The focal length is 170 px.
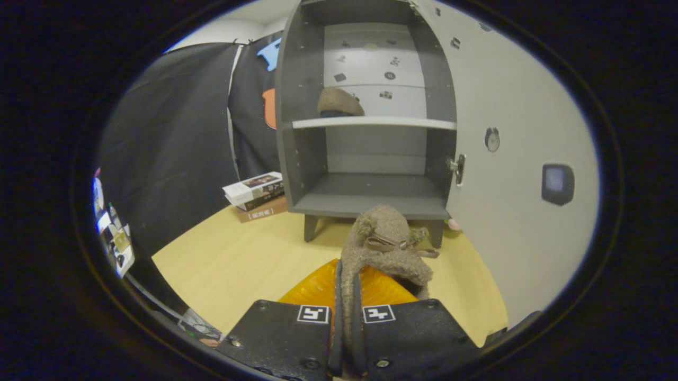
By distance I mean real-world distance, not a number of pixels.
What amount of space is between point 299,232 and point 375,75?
0.633 m

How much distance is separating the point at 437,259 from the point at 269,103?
1.040 m

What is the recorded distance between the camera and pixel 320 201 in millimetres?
410

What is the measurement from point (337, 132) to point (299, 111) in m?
0.221

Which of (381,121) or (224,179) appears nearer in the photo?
(381,121)

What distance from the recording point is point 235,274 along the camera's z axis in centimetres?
30.5

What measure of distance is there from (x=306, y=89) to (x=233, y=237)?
1.747 feet

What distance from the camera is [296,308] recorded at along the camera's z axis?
0.216 feet

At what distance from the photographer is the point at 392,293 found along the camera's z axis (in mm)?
89

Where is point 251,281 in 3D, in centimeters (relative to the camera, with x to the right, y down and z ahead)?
(-20.1, 21.0, 29.7)

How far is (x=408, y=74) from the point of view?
0.405 m

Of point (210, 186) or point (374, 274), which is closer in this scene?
point (374, 274)

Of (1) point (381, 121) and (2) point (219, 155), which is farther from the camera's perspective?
(2) point (219, 155)

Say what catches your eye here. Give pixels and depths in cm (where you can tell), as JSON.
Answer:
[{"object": "cabinet", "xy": [371, 116]}, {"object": "worktop", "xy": [238, 259], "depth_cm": 35.9}, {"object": "fuzzy shoe", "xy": [384, 248], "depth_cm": 14.4}, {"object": "knob", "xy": [459, 168]}]

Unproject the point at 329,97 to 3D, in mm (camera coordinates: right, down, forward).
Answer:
(-30, -245, 311)

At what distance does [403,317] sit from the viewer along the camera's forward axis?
58 millimetres

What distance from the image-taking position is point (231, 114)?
2.562ft

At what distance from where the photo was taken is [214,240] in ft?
1.374
